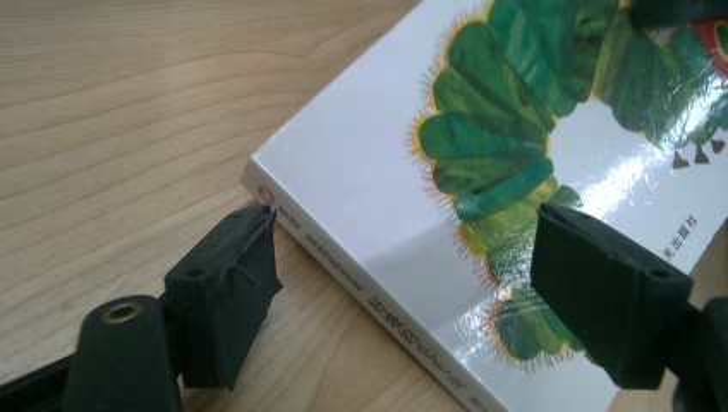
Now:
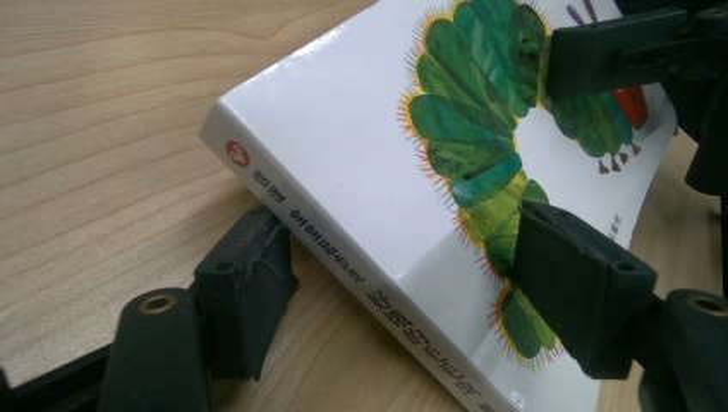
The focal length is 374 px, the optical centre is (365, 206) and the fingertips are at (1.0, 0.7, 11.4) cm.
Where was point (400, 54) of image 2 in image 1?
[417, 75]
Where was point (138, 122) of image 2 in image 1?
[204, 133]
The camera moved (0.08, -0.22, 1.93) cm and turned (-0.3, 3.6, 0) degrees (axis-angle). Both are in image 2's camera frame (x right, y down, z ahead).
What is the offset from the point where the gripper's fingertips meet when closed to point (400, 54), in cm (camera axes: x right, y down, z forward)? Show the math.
Match in image 1: (417, 75)
Lens distortion: small
With the camera's turn undone = (417, 75) rotated by (0.3, -3.6, 0) degrees = (393, 74)
Shift in y = 74 - 54 = 20 px
Pixels from centre = 74 - 206 = -132 px
Depth = (focal length · move down - pixels from centre · move ahead) / shift = (374 · (-0.22) - (-132) · 1.93) / 20 = (-82.28 - (-254.76)) / 20 = 172.48 / 20 = 8.6 cm
Right of the camera = (x - centre x) · depth / focal length = (400 - 365) · 8.6 / 374 = 0.8 cm
Down from the camera = (y - centre y) · depth / focal length = (54 - 206) · 8.6 / 374 = -3.5 cm
Offset = (right, down, depth) - fingertips = (0.8, -3.5, 8.6) - (1.0, 0.7, 11.4) = (-0.2, -4.2, -2.8) cm
Would closing now pinch that exact spot? no
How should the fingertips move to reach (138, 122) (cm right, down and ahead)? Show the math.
Match in image 1: (204, 133)
Lens distortion: small
With the camera's turn undone = (204, 133) rotated by (0.3, -3.6, 0) degrees = (175, 129)
Shift in x = 175 - 138 = 37 px
Pixels from centre = 175 - 365 = -190 px
Depth = (focal length · move right - pixels from centre · move ahead) / shift = (374 · 0.08 - (-190) · 1.93) / 37 = (29.92 - (-366.7)) / 37 = 396.62 / 37 = 10.7 cm
Right of the camera = (x - centre x) · depth / focal length = (138 - 365) · 10.7 / 374 = -6.5 cm
Down from the camera = (y - centre y) · depth / focal length = (122 - 206) · 10.7 / 374 = -2.4 cm
Offset = (right, down, depth) - fingertips = (-6.5, -2.4, 10.7) - (1.0, 0.7, 11.4) = (-7.5, -3.1, -0.7) cm
Would closing now pinch that exact spot? no
